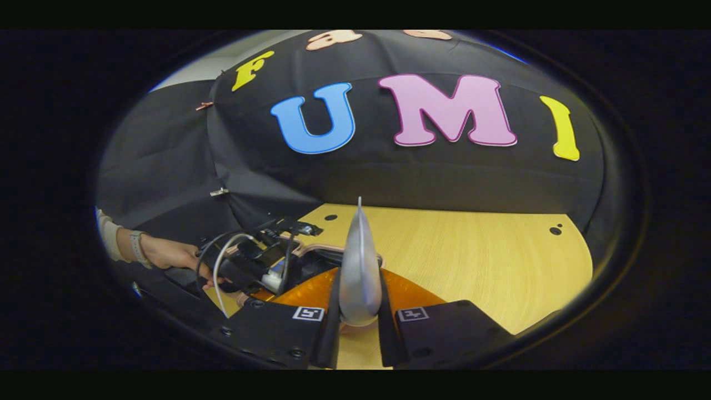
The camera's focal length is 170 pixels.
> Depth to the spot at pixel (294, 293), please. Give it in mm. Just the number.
89
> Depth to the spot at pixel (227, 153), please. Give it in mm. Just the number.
535
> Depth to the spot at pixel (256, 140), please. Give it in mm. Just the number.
543
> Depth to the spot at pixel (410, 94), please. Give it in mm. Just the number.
353
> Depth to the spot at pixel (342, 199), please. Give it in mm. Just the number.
740
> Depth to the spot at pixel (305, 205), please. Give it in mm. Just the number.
792
